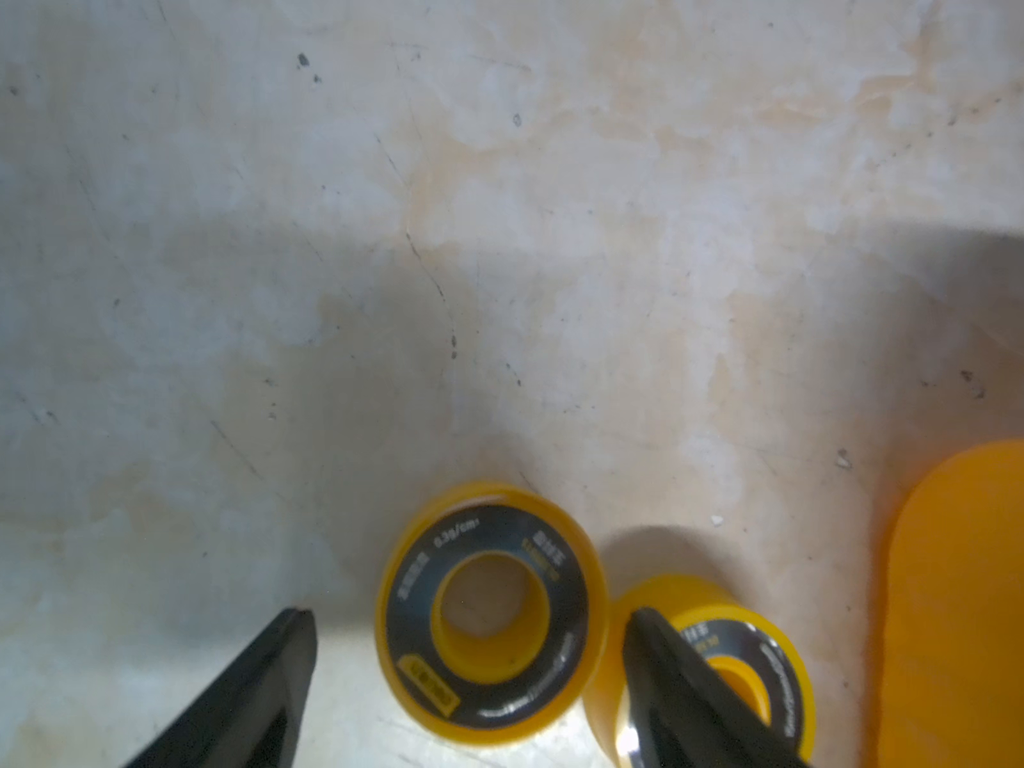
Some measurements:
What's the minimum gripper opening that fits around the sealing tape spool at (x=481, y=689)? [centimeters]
I'd estimate 5.7cm.

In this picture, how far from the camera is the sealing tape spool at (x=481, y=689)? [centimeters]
I'd say 10.3cm.

